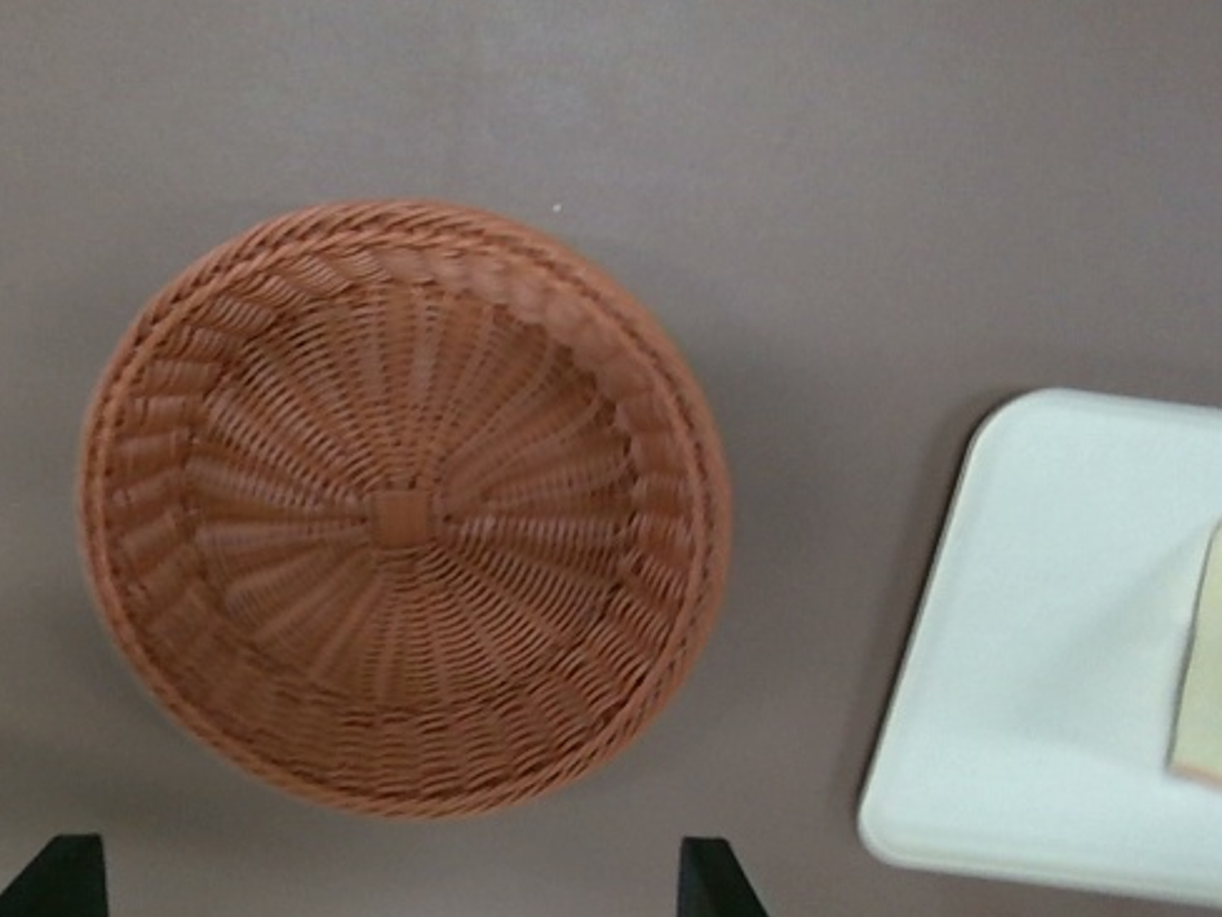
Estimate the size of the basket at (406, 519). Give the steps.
Real size ≈ 28.8 cm
Edge pixels: (81, 508), (729, 508)
Size in the image = 729 - 81 = 648 px
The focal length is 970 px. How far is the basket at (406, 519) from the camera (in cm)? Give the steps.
Depth = focal length × real size / size in the image = 970 × 28.8 / 648 = 43.1 cm
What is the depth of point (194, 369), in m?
0.44
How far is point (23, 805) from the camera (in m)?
0.56
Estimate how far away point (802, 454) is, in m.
0.47
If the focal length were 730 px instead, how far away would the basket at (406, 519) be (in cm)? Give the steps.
Depth = focal length × real size / size in the image = 730 × 28.8 / 648 = 32.4 cm
